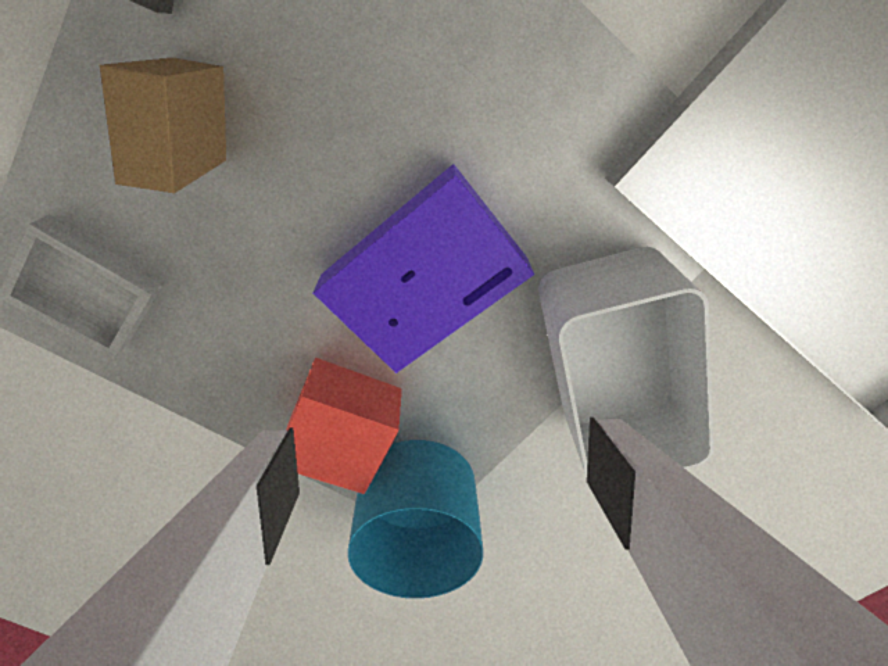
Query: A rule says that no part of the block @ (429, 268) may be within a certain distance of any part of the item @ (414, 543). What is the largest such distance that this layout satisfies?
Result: ~9cm
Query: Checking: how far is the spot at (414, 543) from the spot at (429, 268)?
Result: ~29cm
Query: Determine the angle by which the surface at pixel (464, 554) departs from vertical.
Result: ~0 deg
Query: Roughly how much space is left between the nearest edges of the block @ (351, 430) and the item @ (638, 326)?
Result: ~13cm
